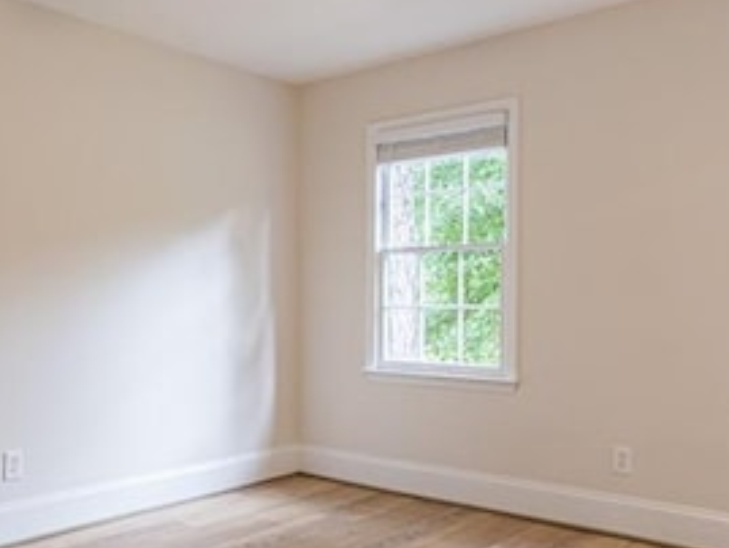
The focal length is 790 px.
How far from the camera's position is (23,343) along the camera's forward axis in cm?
359

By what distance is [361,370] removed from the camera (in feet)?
16.0

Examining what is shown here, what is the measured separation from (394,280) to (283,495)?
1429 millimetres

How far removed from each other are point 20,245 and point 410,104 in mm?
2342

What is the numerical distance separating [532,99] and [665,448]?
1.83 m

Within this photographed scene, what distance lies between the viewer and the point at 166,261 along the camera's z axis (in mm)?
4312

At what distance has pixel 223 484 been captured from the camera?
4.56 meters

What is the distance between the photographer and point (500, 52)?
170 inches

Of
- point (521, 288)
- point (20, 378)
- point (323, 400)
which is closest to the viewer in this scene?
point (20, 378)

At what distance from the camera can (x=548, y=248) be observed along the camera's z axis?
13.6ft

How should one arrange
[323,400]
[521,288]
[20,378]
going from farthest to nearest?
[323,400]
[521,288]
[20,378]

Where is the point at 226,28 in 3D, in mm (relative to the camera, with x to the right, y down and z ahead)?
(-737, -1285, 4068)

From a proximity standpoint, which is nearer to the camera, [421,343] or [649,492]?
[649,492]

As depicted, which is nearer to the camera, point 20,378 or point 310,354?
point 20,378

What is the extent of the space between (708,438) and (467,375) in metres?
1.24

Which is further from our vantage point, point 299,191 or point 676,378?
point 299,191

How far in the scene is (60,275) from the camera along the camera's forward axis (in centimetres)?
376

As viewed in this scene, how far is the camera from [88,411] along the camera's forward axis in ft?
12.7

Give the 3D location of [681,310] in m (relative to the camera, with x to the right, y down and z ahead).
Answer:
(1.42, 0.17, 3.74)

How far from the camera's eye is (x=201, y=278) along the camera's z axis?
452cm

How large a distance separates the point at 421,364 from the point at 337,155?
1415 millimetres

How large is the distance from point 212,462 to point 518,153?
2439 mm

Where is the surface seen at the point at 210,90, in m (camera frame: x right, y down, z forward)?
(-0.93, -1.08, 4.57)
